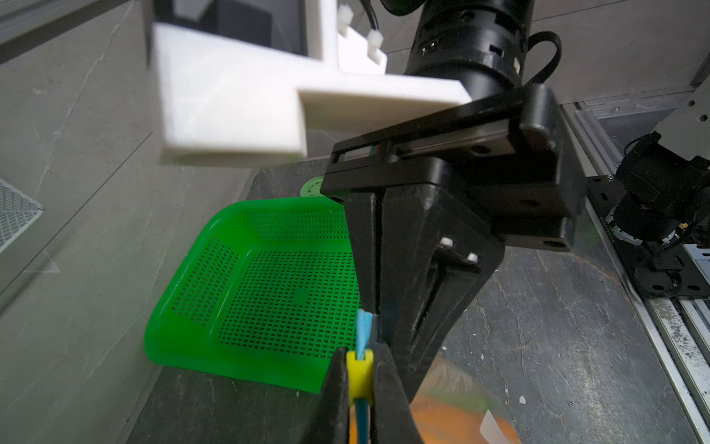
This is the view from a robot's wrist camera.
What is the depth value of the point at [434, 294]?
~0.117 m

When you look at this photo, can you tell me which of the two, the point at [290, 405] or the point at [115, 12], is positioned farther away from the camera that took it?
The point at [115, 12]

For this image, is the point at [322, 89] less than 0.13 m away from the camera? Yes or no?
Yes

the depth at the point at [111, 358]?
~0.433 m

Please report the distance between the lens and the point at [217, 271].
~0.502 m

